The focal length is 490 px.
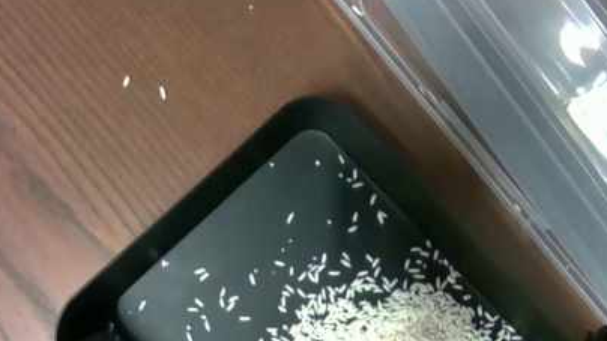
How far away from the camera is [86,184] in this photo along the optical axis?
0.291 metres

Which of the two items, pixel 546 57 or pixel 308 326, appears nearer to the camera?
pixel 308 326

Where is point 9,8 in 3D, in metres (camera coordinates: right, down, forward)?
(-0.171, -0.095, 0.305)

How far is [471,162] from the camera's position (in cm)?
30.0

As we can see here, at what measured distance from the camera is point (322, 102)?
0.289m

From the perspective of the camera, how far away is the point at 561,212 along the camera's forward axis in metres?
0.275

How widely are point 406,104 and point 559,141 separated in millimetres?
114

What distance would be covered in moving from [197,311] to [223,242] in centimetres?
4.1

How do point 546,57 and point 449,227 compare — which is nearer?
point 449,227

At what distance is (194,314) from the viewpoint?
0.280 metres

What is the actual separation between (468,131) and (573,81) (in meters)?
0.087

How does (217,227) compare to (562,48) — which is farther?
(562,48)

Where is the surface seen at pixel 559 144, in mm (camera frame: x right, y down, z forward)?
(113, -11, 205)

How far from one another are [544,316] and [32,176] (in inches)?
12.35

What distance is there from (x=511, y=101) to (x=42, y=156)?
10.10 inches

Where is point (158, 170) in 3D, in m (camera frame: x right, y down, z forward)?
(-0.083, 0.000, 0.294)

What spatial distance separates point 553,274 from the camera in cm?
29.2

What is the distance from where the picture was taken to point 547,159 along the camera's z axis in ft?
0.760

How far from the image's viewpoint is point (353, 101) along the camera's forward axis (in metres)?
0.304

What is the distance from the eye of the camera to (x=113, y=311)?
0.279 metres

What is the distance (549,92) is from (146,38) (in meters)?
0.229
